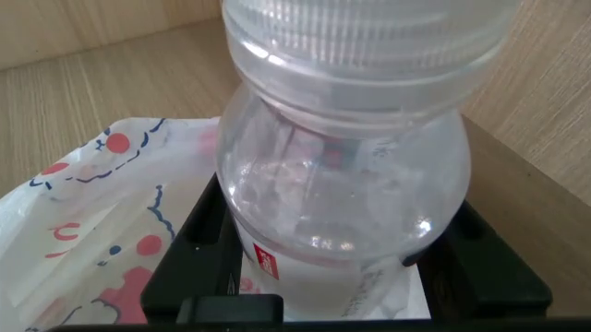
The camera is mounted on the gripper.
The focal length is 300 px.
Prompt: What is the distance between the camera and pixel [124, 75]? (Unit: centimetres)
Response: 34.4 centimetres

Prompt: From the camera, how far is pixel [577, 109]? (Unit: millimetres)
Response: 242 millimetres

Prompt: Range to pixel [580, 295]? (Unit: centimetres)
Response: 21.1 centimetres

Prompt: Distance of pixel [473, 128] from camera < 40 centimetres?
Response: yes

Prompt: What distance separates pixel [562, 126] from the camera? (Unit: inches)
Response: 10.1 inches

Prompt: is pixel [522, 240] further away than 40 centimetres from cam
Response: no

